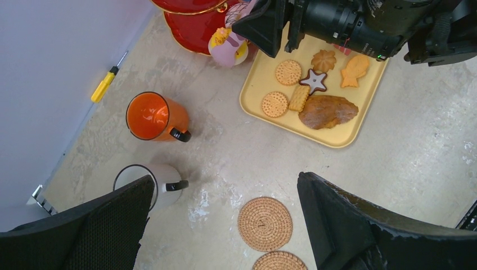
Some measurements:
If a caption for this image read 'the orange mug at pixel <156, 115> is on the right, the star is on the left', would the caption contain an error? Answer: yes
If the star were nudged slightly to the left in the image, would the gap between it and the white mug at pixel <169, 185> in the photo shrink? Answer: yes
